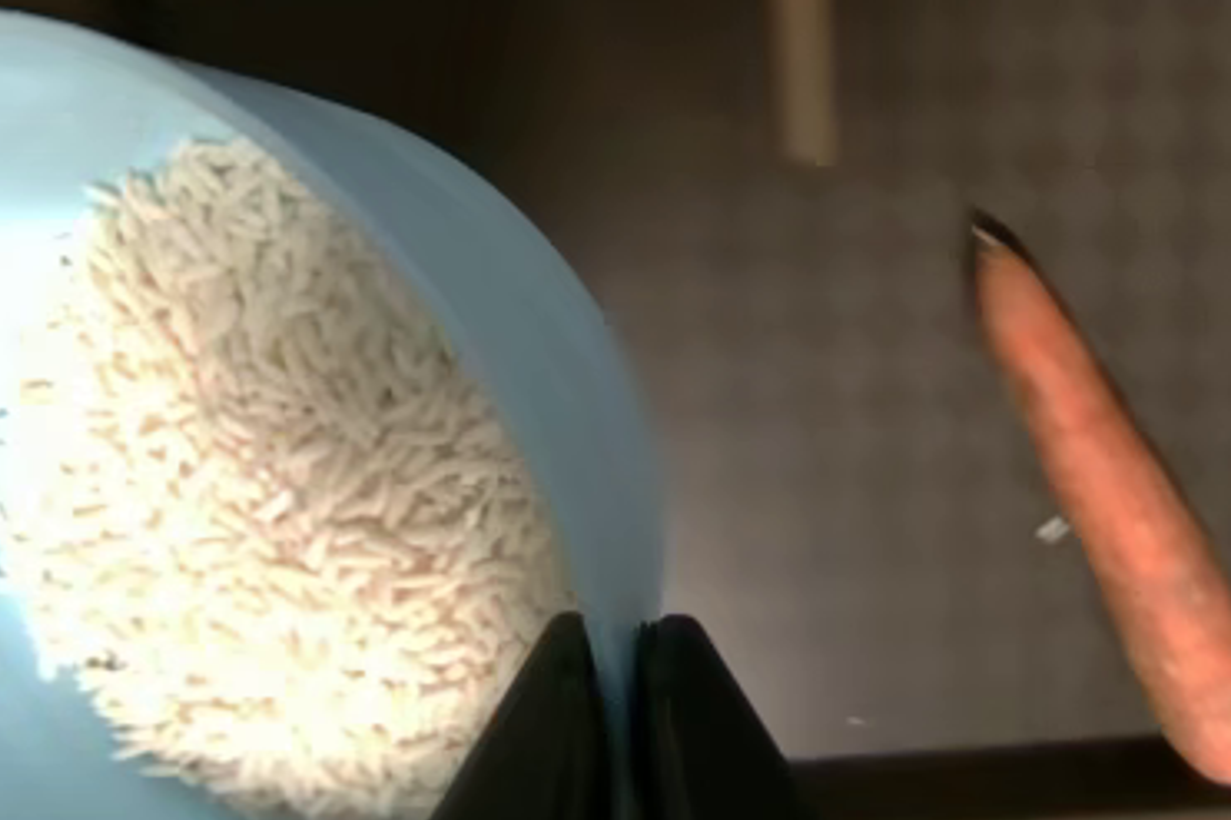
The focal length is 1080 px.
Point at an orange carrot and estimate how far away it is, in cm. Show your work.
Pixel: (1206, 672)
Edge pixels: (1072, 525), (1167, 477)
Span in pixels = sqrt((1167 - 1072)^2 + (525 - 477)^2) = 106 px
Actual span: about 2.2 cm
Depth = focal length * actual span / span in pixels = 1080 * 2.2 / 106 = 22.4 cm
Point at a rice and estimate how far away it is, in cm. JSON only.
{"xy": [283, 572], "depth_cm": 12.3}
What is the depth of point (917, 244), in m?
0.241
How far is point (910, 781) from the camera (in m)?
0.250
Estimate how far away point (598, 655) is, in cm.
8.2
